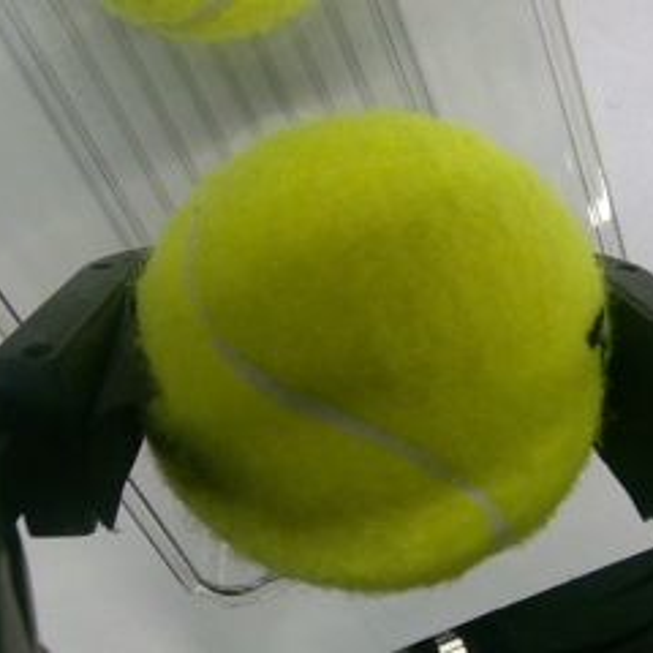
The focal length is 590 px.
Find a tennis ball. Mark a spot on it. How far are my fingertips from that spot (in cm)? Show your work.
Where the fingertips would meet: at (358, 301), depth: about 10.8 cm
Tennis ball: at (368, 300), depth: about 7.5 cm
Ahead = object depth - fingertip depth = 7.5 - 10.8 = -3.3 cm
Right of the fingertips: about 0.0 cm
Down from the fingertips: about 0.1 cm
Total distance = sqrt(ahead^2 + right^2 + down^2) = sqrt((-3.3)^2 + 0.0^2 + 0.1^2) = 3.3 cm
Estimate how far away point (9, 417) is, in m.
0.07
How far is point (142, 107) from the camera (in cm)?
15.1
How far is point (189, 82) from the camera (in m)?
0.15
